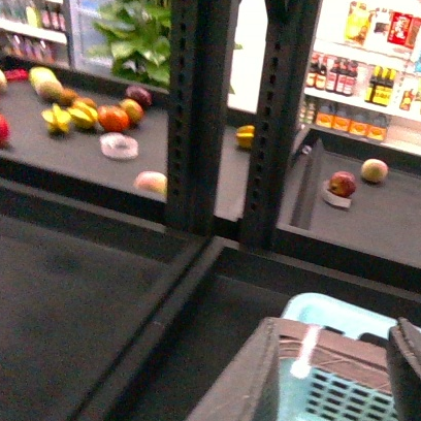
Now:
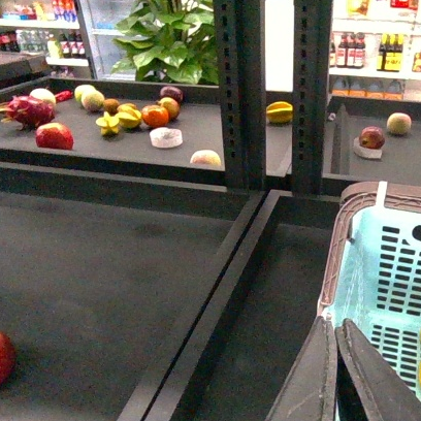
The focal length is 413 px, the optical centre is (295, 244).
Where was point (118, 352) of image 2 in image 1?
out of view
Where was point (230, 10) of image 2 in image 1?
[190, 32]
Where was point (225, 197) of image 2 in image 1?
[161, 238]
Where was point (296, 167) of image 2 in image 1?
[247, 217]
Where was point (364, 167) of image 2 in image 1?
[329, 216]
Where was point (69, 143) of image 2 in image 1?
[1, 139]
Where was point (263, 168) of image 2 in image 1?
[211, 210]
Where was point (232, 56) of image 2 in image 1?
[187, 84]
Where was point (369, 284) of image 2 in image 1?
[300, 389]
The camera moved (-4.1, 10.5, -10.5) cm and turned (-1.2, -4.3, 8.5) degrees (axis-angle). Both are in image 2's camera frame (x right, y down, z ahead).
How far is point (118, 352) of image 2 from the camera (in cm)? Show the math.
In image 1: out of view, so can't triangulate
Depth by eye ≈ 59.0 cm
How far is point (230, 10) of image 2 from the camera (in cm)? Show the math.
In image 1: (190, 32)
Lens distortion: small
With the camera's turn undone = (190, 32) rotated by (1.2, 4.3, -8.5) degrees = (191, 41)
Disparity in x = 191 − 230 = -39 px
Pixels from centre = 191 − 295 = -104 px
Depth = (focal length × move right − pixels from centre × move ahead) / disparity = (413 × (-4.1) − (-104) × (-10.5)) / (-39) = (-1693.3 − 1092) / (-39) = -2785.3 / (-39) = 71.4 cm
